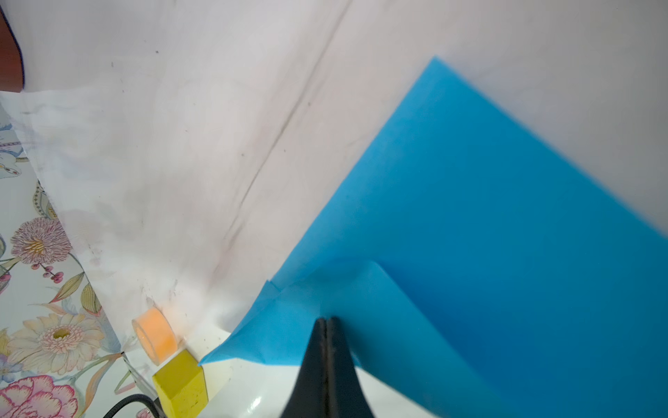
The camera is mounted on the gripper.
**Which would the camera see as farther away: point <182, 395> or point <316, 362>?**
Point <182, 395>.

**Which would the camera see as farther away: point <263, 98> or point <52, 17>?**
Point <52, 17>.

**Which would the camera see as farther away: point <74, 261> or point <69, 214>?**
Point <74, 261>.

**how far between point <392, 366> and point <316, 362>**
33 millimetres.

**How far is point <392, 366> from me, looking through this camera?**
84 millimetres.

